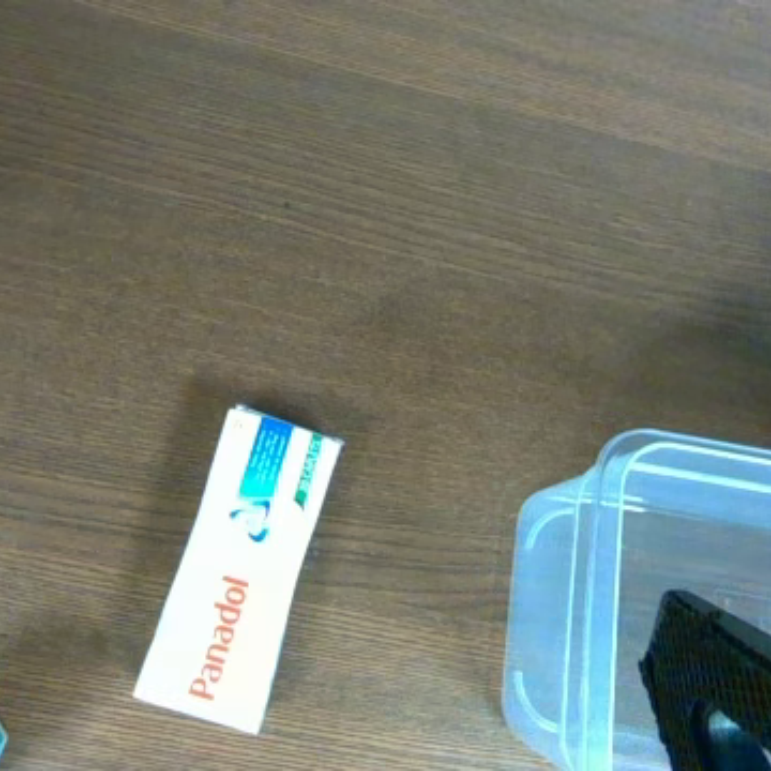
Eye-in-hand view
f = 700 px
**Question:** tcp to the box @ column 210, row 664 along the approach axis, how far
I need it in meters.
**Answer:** 0.125 meters.

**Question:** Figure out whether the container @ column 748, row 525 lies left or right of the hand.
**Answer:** Right.

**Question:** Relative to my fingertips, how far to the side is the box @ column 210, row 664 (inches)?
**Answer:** Left by 1.6 inches.

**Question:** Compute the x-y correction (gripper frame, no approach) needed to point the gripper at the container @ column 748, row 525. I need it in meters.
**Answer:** Right by 0.216 meters, down by 0.143 meters.

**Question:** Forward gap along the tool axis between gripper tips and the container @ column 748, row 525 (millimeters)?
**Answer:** 211 millimeters.

